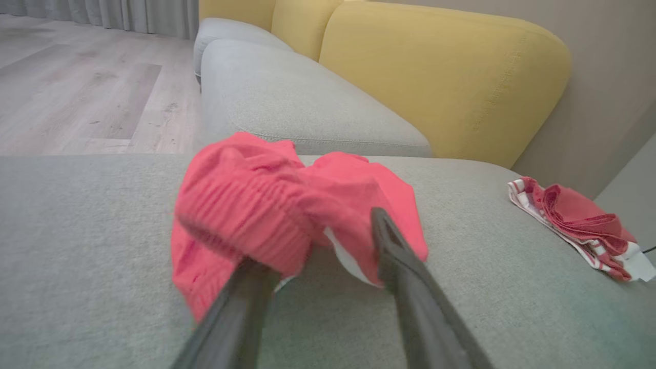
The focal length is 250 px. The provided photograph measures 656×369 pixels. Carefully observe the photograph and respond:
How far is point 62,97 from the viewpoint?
1060 millimetres

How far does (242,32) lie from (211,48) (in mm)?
627

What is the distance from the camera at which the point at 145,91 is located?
4.313 ft

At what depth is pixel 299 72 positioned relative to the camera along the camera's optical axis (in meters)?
0.840

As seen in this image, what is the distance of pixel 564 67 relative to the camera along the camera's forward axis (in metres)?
0.626

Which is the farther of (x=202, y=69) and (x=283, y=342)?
(x=202, y=69)

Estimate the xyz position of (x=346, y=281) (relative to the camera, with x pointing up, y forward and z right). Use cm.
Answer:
(-6.2, 18.1, 1.3)

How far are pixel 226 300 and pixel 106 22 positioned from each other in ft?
11.956

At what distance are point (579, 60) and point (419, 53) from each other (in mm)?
444

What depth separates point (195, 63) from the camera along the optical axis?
4.536 ft

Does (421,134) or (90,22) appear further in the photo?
(90,22)

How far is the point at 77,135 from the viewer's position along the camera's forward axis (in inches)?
34.19

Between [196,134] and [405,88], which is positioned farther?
[196,134]

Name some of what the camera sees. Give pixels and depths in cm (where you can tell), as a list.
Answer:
- yellow backrest (435, 77): 73.6 cm
- garment (287, 205)

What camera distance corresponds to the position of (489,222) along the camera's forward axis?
301mm

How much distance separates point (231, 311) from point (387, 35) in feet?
3.607

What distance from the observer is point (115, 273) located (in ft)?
0.479

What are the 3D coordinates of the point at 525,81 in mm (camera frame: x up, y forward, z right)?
(281, 595, 483)
